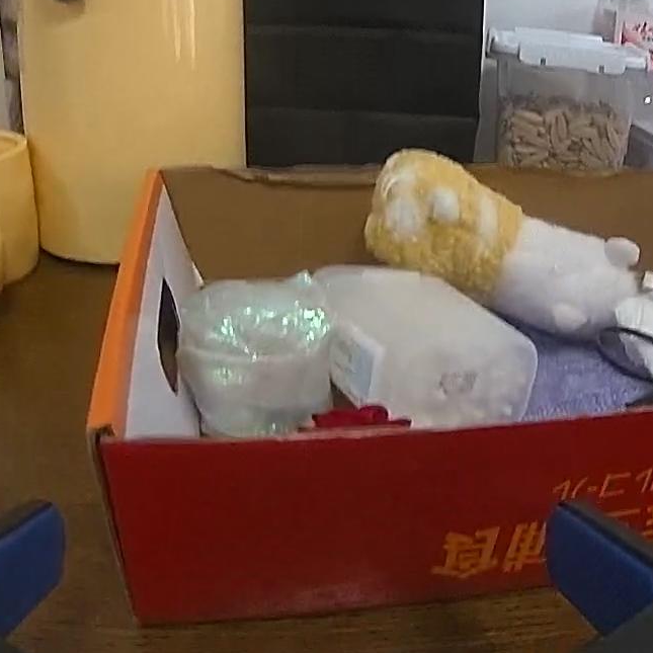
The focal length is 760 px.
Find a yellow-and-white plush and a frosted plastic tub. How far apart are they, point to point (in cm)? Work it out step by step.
Yellow-and-white plush: pixel (474, 239), depth ≈ 31.9 cm
Frosted plastic tub: pixel (431, 353), depth ≈ 26.2 cm
Offset in the image plane ≈ 5.4 cm
Depth offset = 31.9 − 26.2 = 5.7 cm
Distance = √(offset in the image plane² + depth offset²) = √(5.4² + 5.7²) = 7.9 cm
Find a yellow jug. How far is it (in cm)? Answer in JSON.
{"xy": [134, 49], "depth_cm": 38.4}
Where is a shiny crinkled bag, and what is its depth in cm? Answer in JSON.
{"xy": [256, 353], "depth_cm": 26.1}
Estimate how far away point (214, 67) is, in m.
0.418
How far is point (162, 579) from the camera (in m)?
0.193
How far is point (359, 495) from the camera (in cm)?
18.4
